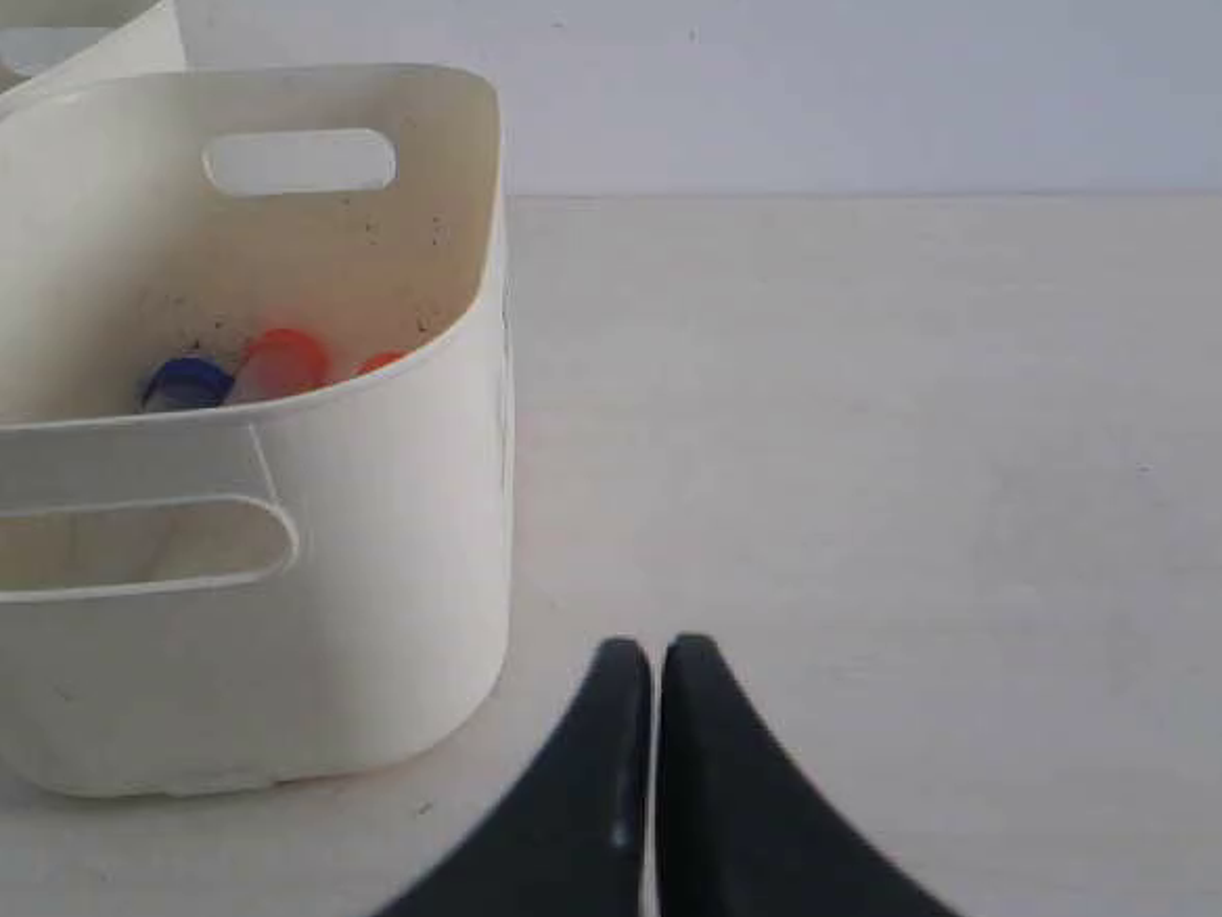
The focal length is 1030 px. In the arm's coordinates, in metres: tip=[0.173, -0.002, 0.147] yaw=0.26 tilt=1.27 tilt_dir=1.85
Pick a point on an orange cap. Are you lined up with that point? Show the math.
Orange cap: pixel (283, 356)
Spot straight below the gripper: below the picture
Gap right in the picture ≈ -0.176 m
Gap up in the picture ≈ 0.315 m
Picture right, in the arm's axes = (cos(yaw), sin(yaw)) = (cos(0.26), sin(0.26)) = (0.966, 0.257)
Picture up, in the arm's axes = (-sin(yaw), cos(yaw)) = (-0.257, 0.966)
Move = gap right * picture right + gap up * picture up = -0.176 * (0.966, 0.257) + 0.315 * (-0.257, 0.966) = (-0.251, 0.259) m
Goal = tip + move = (0.173, -0.002) + (-0.251, 0.259) = (-0.078, 0.257) m
Distance to move = sqrt((-0.251)^2 + 0.259^2) = 0.361 m
Lined up (within 0.02 m)? 0.361 >= 0.02, so no
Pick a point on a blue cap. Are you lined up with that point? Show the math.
Blue cap: pixel (185, 377)
Spot straight below the gripper: below the picture
Gap right in the picture ≈ -0.213 m
Gap up in the picture ≈ 0.297 m
Picture right, in the arm's axes = (cos(yaw), sin(yaw)) = (cos(0.26), sin(0.26)) = (0.966, 0.257)
Picture up, in the arm's axes = (-sin(yaw), cos(yaw)) = (-0.257, 0.966)
Move = gap right * picture right + gap up * picture up = -0.213 * (0.966, 0.257) + 0.297 * (-0.257, 0.966) = (-0.282, 0.232) m
Goal = tip + move = (0.173, -0.002) + (-0.282, 0.232) = (-0.109, 0.230) m
Distance to move = sqrt((-0.282)^2 + 0.232^2) = 0.365 m
Lined up (within 0.02 m)? 0.365 >= 0.02, so no
